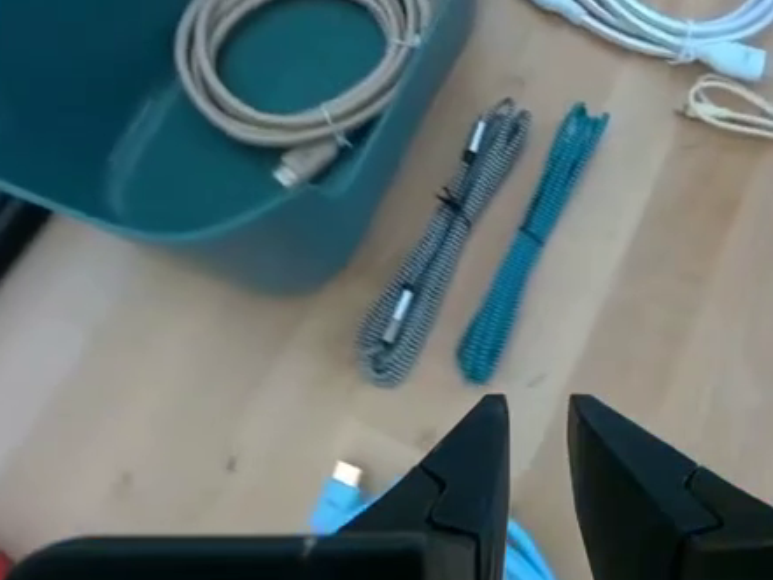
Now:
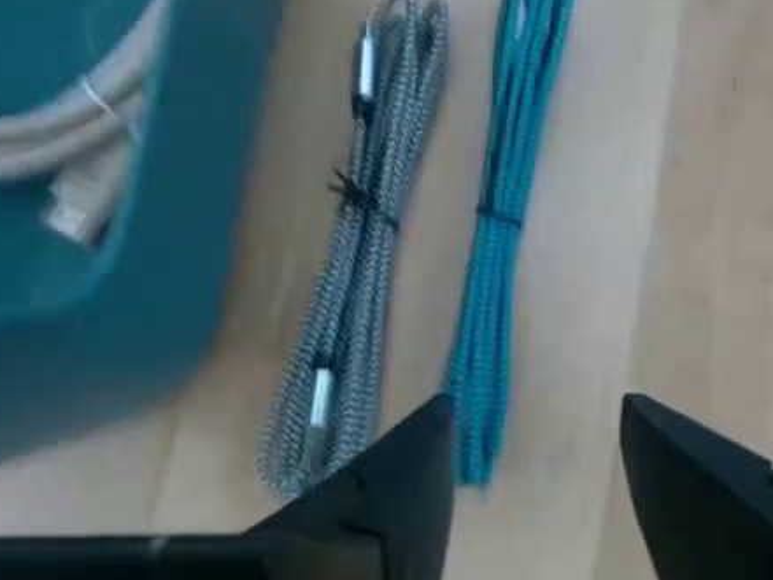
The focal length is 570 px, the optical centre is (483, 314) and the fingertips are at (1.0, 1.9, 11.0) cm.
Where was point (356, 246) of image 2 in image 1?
[444, 231]
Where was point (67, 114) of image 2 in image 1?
[307, 120]
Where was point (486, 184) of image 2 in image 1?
[527, 216]
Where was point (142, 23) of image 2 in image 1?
[365, 83]
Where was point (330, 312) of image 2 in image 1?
[419, 263]
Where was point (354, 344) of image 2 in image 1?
[429, 282]
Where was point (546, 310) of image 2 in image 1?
[545, 297]
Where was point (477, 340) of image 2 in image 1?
[500, 298]
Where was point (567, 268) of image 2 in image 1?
[563, 277]
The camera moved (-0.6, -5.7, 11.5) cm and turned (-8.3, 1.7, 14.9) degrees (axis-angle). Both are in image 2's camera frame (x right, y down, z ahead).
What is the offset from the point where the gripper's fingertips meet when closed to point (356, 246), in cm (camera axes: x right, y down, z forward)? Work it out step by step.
Same point in image 1: (444, 231)
Lens distortion: small
With the camera's turn undone = (444, 231) rotated by (8.3, -1.7, -14.9) degrees = (394, 161)
Parallax in y = 161 - 246 = -85 px
Pixels from centre = 161 - 314 = -153 px
Depth = (focal length * move down - pixels from centre * move ahead) / parallax = (570 * (-5.7) - (-153) * 11.5) / (-85) = (-3249 - (-1759.5)) / (-85) = -1489.5 / (-85) = 17.5 cm
Right of the camera = (x - centre x) * depth / focal length = (356 - 483) * 17.5 / 570 = -3.9 cm
Down from the camera = (y - centre y) * depth / focal length = (246 - 314) * 17.5 / 570 = -2.1 cm
From the fingertips = (right, down, depth) - fingertips = (-3.9, -2.1, 17.5) - (1.0, 1.9, 11.0) = (-4.9, -4.0, 6.5) cm
Would closing now pinch that exact spot? no
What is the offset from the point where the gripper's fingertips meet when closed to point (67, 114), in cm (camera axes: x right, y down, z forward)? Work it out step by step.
Same point in image 1: (307, 120)
Lens distortion: small
With the camera's turn undone = (307, 120) rotated by (8.3, -1.7, -14.9) degrees = (220, 80)
Parallax in x = 220 - 67 = 153 px
Pixels from centre = 220 - 483 = -263 px
Depth = (focal length * move right - pixels from centre * move ahead) / parallax = (570 * (-0.6) - (-263) * 11.5) / 153 = (-342 - (-3024.5)) / 153 = 2682.5 / 153 = 17.5 cm
Right of the camera: about -13.0 cm
Down from the camera: about -6.2 cm
From the fingertips = (right, down, depth) - fingertips = (-13.0, -6.2, 17.5) - (1.0, 1.9, 11.0) = (-14.0, -8.1, 6.5) cm
Would closing now pinch that exact spot? no
